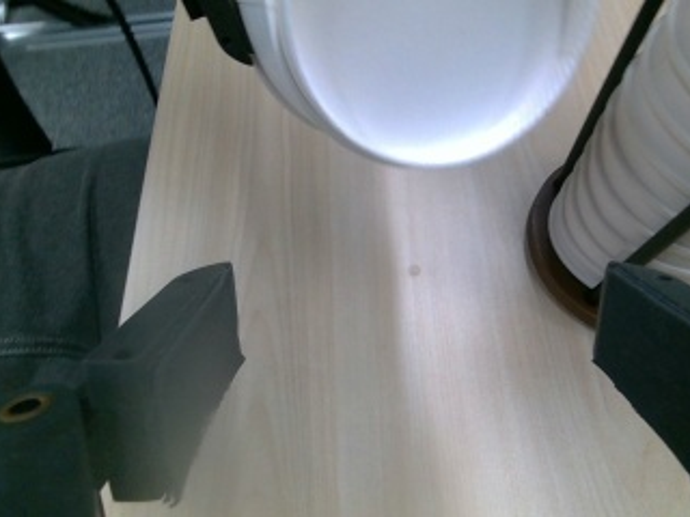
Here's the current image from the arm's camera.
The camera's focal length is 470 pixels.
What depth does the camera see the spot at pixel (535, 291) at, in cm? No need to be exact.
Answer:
23
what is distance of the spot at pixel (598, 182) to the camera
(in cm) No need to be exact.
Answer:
18
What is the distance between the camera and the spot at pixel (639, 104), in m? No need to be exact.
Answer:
0.15
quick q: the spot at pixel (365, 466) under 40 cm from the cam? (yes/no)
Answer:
Yes.
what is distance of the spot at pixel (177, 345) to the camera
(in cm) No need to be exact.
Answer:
7
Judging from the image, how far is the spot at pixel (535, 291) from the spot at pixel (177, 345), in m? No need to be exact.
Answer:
0.20
